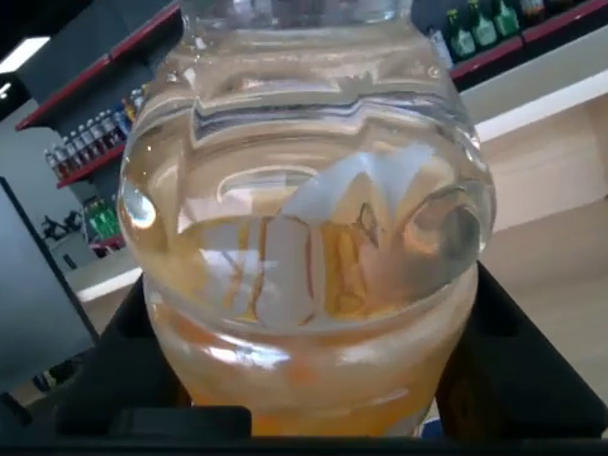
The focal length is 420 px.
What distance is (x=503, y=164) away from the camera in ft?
1.571

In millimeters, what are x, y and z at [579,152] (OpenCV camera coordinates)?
(289, -79, 458)

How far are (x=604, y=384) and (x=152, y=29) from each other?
1.951 metres

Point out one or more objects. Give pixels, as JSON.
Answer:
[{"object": "bottle", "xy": [303, 217]}]

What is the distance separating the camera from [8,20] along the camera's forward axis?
3688 mm

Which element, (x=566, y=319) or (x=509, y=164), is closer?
(x=566, y=319)

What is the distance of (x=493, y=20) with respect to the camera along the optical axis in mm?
1711

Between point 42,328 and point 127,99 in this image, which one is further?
point 127,99

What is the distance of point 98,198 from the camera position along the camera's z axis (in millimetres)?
2490

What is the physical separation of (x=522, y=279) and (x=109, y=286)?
50.5 cm

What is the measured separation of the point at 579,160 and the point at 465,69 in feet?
4.864

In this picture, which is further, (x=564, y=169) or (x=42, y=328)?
(x=42, y=328)

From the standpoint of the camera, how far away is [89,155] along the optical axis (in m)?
2.181

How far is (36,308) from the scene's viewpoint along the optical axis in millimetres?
590

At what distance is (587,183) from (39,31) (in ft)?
16.637

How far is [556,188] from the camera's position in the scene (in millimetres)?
480

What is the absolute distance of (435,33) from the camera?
175.9 cm

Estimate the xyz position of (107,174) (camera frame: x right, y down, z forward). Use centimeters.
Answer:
(-114.5, -31.3, 235.3)
